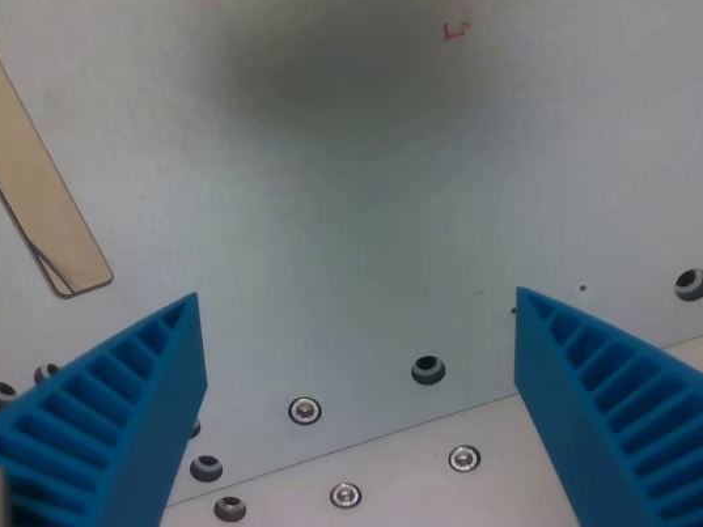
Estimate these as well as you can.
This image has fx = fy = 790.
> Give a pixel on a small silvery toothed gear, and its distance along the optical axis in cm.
I don't see the small silvery toothed gear anywhere in the frame.
> what is distance of the spot at <663, 72> to the camera
I'd estimate 28.7 centimetres.
